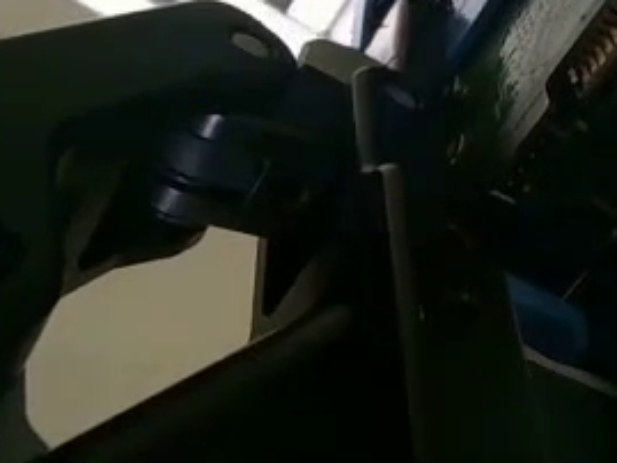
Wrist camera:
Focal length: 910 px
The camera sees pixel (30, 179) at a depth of 8 cm.
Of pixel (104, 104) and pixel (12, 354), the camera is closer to pixel (12, 354).
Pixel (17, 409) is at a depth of 8 cm.
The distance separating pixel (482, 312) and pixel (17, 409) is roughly 4 cm.
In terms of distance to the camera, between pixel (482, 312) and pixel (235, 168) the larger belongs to pixel (235, 168).
